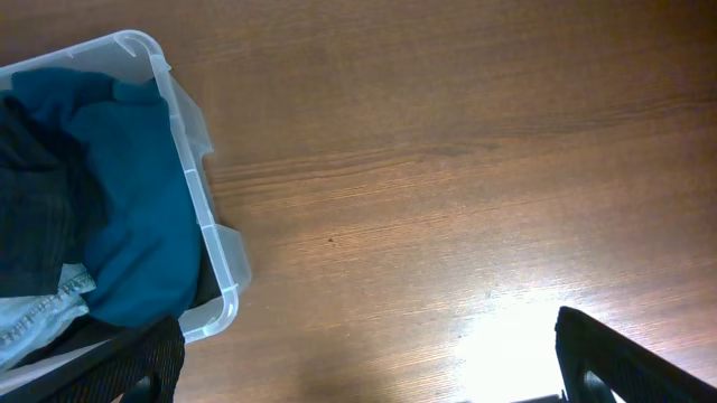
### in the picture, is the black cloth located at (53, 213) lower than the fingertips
No.

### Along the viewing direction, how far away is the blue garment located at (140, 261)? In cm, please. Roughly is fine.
Roughly 33 cm.

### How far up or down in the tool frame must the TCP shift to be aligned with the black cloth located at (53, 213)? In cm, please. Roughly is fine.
Down 7 cm.

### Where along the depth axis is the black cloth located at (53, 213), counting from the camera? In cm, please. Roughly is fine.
Roughly 31 cm.

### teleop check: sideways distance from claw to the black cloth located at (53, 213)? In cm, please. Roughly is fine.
Left 26 cm.

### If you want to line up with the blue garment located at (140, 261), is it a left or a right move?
Left.

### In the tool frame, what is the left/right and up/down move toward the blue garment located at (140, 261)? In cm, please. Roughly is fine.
Left 20 cm, down 11 cm.

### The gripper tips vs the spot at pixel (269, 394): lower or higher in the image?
Higher.

